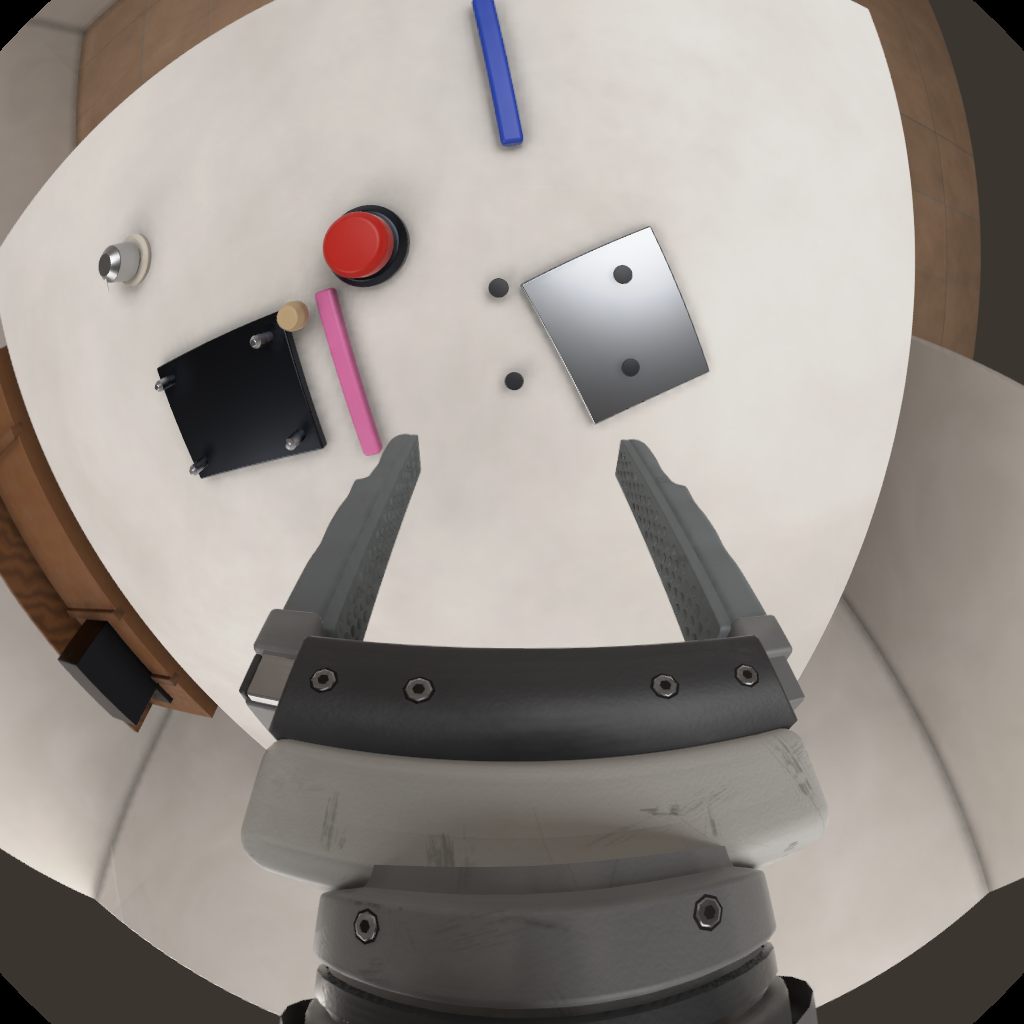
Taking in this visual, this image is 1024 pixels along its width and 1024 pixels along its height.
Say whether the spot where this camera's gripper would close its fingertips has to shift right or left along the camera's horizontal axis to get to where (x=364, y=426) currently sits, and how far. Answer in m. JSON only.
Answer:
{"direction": "left", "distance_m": 0.137}

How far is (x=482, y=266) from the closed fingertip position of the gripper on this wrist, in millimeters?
217

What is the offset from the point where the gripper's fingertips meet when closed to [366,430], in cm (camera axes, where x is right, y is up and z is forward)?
(-13.5, 5.1, 19.1)

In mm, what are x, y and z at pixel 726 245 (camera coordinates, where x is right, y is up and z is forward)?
(184, 229, 272)

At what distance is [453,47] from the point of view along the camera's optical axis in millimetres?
179

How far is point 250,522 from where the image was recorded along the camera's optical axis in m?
0.431

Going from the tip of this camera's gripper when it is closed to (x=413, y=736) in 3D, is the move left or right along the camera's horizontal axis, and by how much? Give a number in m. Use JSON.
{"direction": "left", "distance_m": 0.016}

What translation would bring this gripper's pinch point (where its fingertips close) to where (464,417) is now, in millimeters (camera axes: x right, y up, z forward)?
(-46, 62, 200)

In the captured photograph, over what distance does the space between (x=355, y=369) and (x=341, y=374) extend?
0.043 ft

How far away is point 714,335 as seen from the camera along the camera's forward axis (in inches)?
12.54

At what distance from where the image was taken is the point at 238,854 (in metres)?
0.656

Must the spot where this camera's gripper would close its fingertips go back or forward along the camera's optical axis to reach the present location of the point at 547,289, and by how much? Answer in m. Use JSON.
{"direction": "forward", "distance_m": 0.131}

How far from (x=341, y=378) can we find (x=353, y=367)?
0.015m

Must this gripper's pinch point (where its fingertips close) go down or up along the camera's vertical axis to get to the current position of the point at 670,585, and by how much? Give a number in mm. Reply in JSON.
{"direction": "down", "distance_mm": 44}

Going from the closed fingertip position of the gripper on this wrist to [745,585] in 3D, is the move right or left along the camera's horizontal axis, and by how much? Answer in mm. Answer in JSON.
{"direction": "right", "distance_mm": 54}

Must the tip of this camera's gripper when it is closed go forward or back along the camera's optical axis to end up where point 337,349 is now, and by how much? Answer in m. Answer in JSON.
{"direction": "forward", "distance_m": 0.149}

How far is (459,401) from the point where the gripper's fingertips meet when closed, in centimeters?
21.2

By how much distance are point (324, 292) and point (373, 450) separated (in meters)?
0.152

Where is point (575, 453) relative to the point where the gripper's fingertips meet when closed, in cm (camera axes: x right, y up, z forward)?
(5.7, 3.2, 21.9)

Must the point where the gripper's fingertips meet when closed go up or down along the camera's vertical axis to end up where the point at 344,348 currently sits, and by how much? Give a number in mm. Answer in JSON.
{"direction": "up", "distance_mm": 116}
